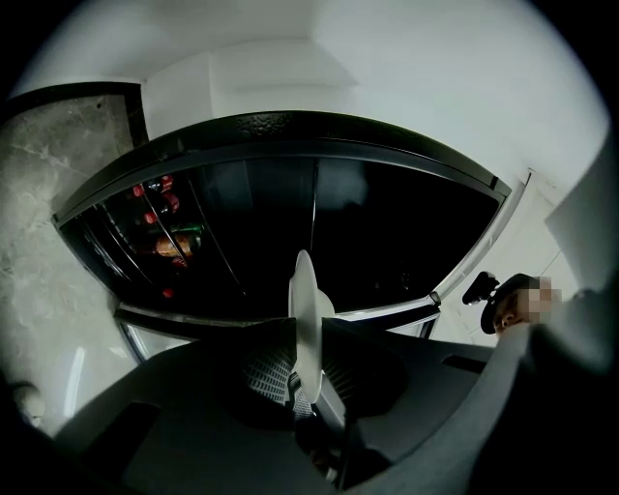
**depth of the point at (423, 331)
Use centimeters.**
34.2 centimeters.

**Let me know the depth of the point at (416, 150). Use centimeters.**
10.0 centimeters.

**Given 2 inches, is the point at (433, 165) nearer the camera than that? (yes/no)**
No.

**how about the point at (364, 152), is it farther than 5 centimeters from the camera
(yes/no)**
Yes.

